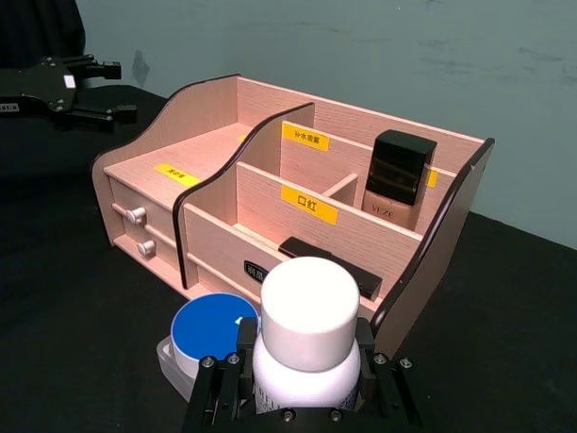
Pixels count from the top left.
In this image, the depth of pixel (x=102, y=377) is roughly 25.8 cm.
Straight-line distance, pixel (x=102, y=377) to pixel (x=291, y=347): 20.5 cm.
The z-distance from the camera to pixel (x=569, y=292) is 34.6 cm.
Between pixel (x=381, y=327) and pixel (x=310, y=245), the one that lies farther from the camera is pixel (x=310, y=245).
